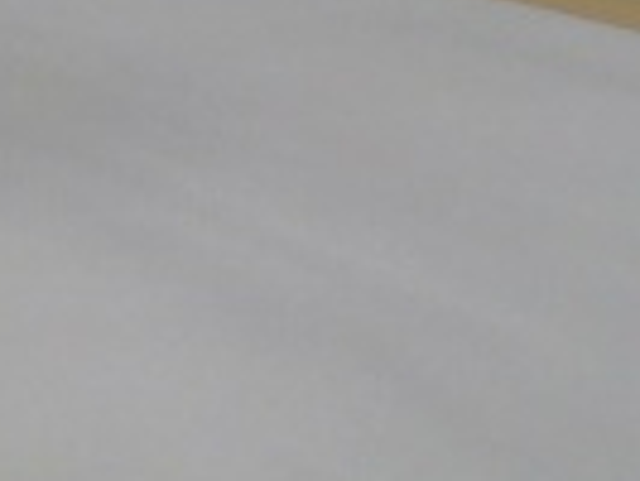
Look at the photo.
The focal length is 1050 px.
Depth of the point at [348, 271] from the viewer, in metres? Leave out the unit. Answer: 0.32
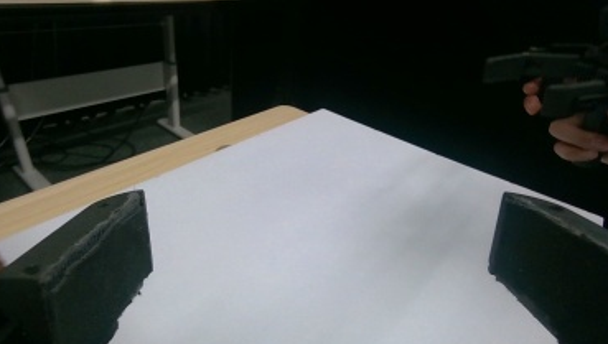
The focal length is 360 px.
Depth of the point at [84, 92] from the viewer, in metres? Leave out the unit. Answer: 1.59
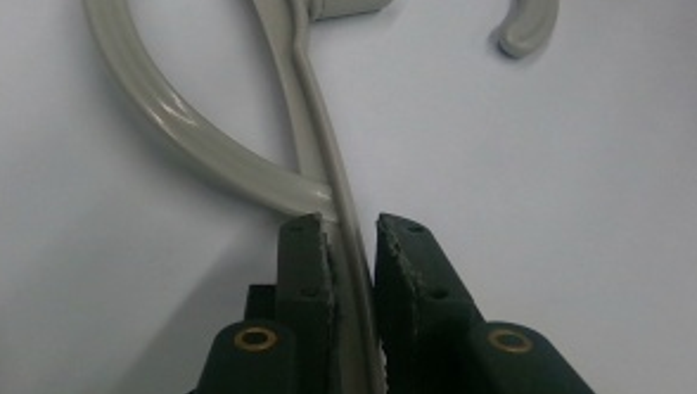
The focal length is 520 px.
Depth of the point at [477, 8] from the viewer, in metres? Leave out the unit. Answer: 0.17
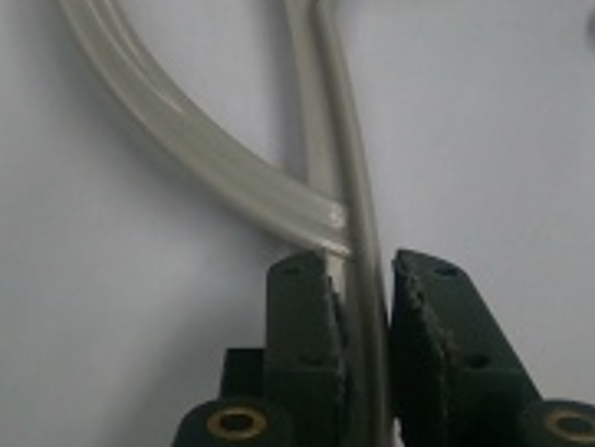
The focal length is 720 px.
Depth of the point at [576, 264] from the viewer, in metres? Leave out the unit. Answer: 0.12
